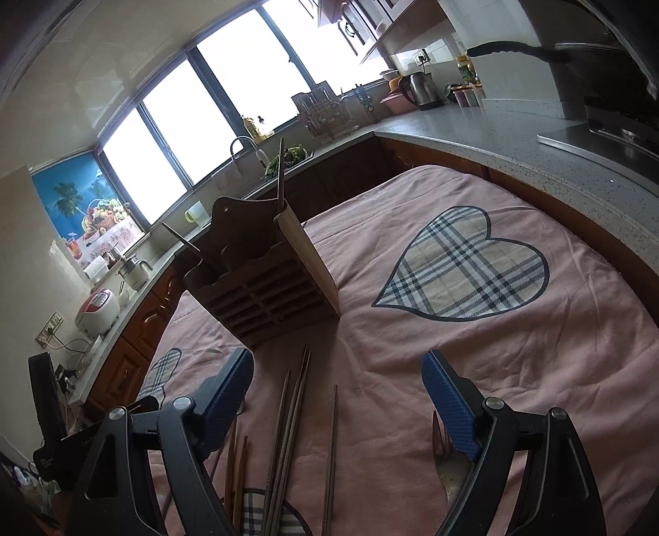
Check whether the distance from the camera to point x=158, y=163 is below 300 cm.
Yes.
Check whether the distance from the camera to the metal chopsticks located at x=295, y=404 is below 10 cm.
No.
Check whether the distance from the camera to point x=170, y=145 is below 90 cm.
No.
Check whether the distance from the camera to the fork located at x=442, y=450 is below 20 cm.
Yes.
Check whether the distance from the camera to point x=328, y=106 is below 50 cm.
No.
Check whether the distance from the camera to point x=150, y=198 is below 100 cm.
No.
